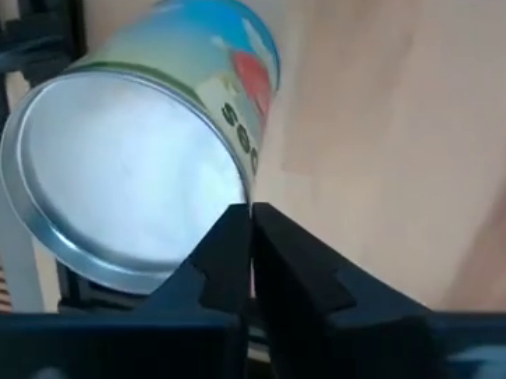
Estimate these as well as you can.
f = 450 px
How far left/right, up/down and in/out from the fingertips is the blue-labelled can at (x=141, y=148), in meters?

0.027 to the left; 0.016 up; 0.011 forward

